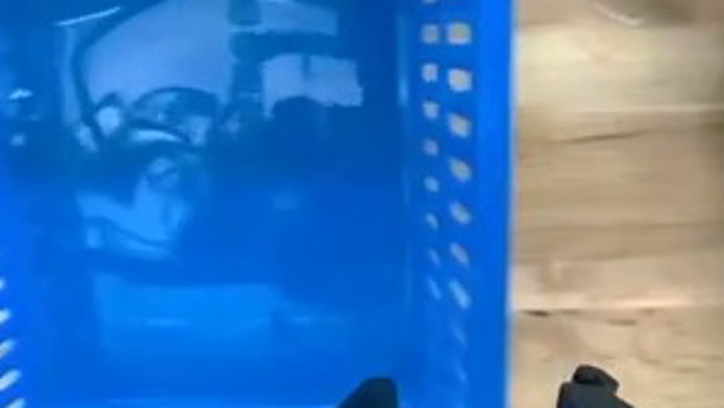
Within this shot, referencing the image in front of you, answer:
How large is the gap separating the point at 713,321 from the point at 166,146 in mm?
128

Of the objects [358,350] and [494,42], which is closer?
[494,42]

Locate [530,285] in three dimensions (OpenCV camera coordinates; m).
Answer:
(0.038, 0.018, 0.174)

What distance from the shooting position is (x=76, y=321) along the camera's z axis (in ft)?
0.593

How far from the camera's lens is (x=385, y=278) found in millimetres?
175

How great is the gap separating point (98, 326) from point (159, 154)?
4.3 cm

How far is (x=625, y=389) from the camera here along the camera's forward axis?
178 millimetres

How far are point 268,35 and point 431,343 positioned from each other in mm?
73

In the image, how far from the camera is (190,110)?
0.170m

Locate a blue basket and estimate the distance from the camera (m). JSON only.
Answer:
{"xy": [122, 200], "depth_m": 0.174}

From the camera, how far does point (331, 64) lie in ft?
0.544

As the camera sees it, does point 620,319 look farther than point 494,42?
Yes

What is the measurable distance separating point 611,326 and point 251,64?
0.098 m

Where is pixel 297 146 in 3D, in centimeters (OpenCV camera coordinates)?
(-1.3, -1.2, 17.0)

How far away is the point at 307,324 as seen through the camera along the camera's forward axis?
178mm

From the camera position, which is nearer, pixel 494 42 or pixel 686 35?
pixel 494 42

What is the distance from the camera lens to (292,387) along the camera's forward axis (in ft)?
0.595

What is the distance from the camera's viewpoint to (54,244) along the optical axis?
0.581 ft
